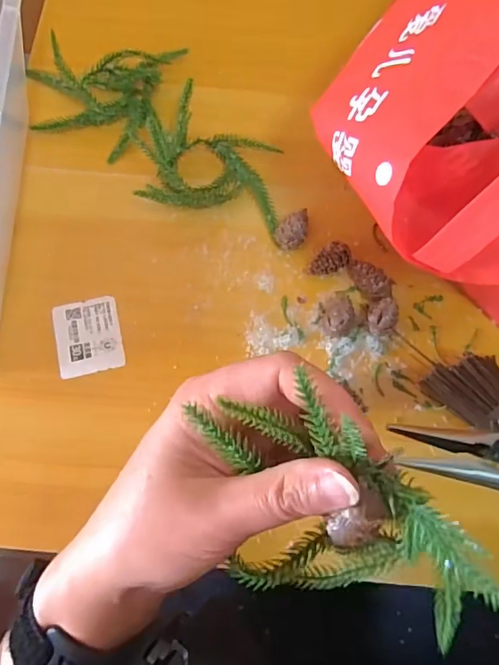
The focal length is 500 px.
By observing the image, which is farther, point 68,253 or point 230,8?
point 230,8

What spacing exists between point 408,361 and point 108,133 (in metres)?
0.32

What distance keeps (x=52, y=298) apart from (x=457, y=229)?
0.958ft

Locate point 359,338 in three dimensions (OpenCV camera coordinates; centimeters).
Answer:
(8.4, 0.5, 38.2)

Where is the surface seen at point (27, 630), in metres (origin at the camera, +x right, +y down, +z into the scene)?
(-0.088, 0.119, 0.196)

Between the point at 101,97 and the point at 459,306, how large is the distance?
0.35 m

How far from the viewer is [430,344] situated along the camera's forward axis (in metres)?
0.38

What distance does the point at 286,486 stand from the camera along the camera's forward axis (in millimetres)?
165

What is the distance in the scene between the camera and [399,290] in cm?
39.3

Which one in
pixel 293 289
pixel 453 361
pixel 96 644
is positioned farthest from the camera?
pixel 293 289

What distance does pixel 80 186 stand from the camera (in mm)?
415

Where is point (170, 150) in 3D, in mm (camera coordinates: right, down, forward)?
(-64, -147, 403)

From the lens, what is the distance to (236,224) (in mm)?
409

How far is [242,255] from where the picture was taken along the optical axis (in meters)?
0.40

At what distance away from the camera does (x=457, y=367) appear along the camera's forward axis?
0.36 meters

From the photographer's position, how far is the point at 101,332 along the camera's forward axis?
381mm

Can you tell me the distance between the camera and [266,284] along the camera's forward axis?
1.293 feet

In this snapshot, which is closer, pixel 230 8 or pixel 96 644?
pixel 96 644

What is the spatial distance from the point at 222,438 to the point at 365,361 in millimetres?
224

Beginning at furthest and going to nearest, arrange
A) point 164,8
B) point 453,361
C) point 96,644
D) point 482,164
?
point 164,8
point 453,361
point 482,164
point 96,644

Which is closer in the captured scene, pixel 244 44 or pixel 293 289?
pixel 293 289

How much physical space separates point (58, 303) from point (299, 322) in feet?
0.62

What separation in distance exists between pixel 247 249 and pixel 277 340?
0.267ft
